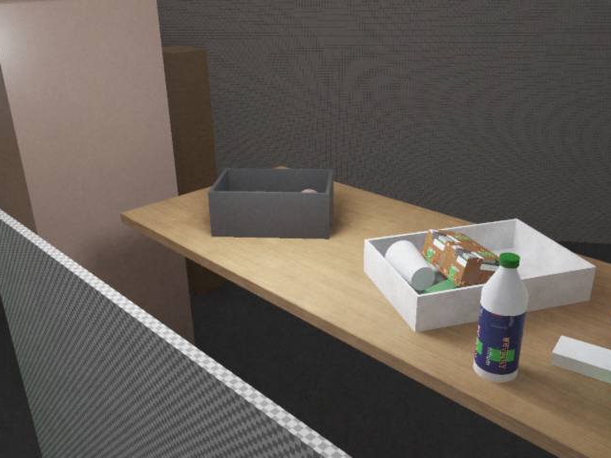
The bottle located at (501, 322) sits 2.9 feet from the camera.
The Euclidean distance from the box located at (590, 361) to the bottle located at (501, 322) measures 0.6 feet.
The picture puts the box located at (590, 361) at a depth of 3.1 feet.
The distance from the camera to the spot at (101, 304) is 3.2 feet.
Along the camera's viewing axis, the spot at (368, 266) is 4.2 feet out.
